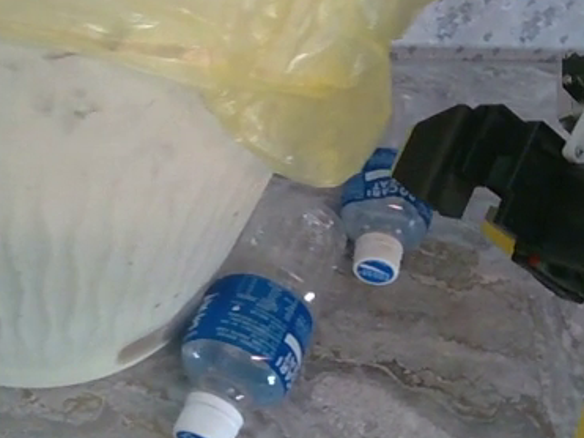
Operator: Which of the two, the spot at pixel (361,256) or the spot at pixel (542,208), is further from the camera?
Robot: The spot at pixel (361,256)
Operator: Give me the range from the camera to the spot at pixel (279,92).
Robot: 174 mm
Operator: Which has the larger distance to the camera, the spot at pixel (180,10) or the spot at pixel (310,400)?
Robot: The spot at pixel (310,400)
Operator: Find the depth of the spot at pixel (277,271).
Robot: 417 mm
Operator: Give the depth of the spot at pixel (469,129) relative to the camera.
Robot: 347 mm
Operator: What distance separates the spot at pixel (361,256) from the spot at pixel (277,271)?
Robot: 57 mm
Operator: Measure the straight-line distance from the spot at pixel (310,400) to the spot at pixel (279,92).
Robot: 247 mm
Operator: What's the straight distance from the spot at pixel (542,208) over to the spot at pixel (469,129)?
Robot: 57 mm
